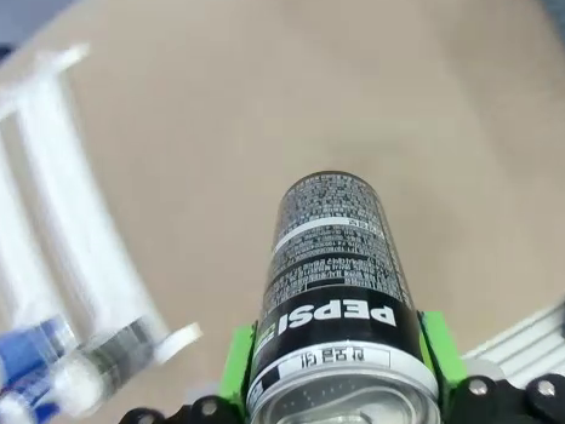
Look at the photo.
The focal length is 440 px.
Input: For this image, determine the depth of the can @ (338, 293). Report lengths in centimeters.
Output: 12.3
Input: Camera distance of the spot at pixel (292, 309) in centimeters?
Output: 12.4
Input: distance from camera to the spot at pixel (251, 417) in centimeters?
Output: 10.5
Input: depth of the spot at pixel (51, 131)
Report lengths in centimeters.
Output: 48.5
